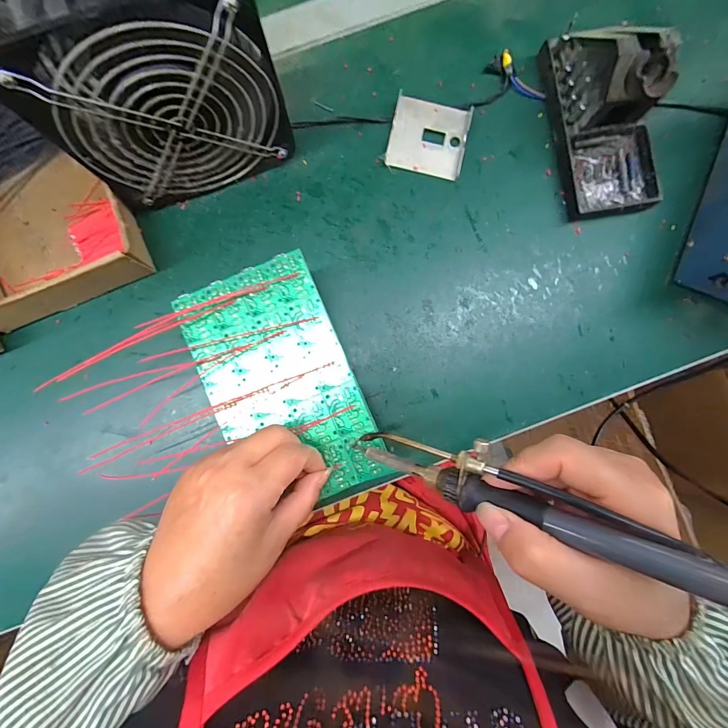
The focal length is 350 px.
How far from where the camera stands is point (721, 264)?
28.4 centimetres

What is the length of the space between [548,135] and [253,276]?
0.306 m

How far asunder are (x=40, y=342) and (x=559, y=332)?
468 mm

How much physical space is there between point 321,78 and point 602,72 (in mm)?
240

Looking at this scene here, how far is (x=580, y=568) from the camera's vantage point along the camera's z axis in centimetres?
15.4

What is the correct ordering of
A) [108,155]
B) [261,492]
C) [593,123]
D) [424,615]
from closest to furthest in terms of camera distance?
[261,492] → [424,615] → [108,155] → [593,123]

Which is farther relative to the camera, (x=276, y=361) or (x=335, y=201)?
(x=335, y=201)

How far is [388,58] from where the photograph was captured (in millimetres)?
335

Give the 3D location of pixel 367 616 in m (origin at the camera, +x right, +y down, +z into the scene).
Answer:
(0.002, 0.159, 0.222)

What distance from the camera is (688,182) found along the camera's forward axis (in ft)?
1.095

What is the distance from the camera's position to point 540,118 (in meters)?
0.336

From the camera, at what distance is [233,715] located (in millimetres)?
175

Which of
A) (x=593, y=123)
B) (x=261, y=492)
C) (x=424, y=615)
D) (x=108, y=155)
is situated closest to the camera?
(x=261, y=492)

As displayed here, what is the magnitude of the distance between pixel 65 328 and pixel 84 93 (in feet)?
0.645

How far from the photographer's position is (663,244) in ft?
1.095

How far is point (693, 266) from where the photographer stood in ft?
1.000

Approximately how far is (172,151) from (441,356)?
0.268 m

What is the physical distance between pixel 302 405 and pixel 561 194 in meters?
0.305

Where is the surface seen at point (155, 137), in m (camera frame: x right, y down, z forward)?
(-0.148, -0.161, 0.251)

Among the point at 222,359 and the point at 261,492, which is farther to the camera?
the point at 222,359

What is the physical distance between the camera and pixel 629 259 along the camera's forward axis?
1.080 feet

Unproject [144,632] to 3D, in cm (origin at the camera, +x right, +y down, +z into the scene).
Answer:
(-11.0, 13.4, 17.6)

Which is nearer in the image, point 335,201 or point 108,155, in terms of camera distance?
point 108,155
